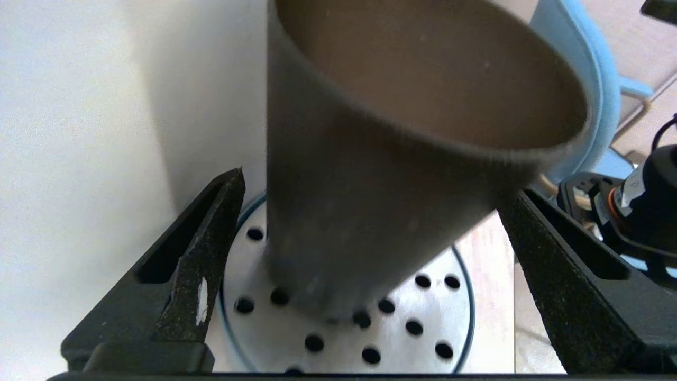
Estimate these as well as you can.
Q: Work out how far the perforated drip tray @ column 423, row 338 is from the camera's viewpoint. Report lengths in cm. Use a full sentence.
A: The perforated drip tray @ column 423, row 338 appears at a camera distance of 16.0 centimetres.
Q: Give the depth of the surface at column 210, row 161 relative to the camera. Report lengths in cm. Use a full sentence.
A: The depth of the surface at column 210, row 161 is 11.6 centimetres.
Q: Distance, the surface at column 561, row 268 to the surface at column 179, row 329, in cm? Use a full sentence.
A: Taking depth into account, the surface at column 561, row 268 and the surface at column 179, row 329 are 9.1 centimetres apart.
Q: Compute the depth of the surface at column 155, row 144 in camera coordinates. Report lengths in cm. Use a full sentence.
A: The surface at column 155, row 144 is at a depth of 8.8 centimetres.
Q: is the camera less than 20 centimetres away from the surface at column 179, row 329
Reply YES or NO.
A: YES
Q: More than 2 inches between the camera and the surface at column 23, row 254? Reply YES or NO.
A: YES
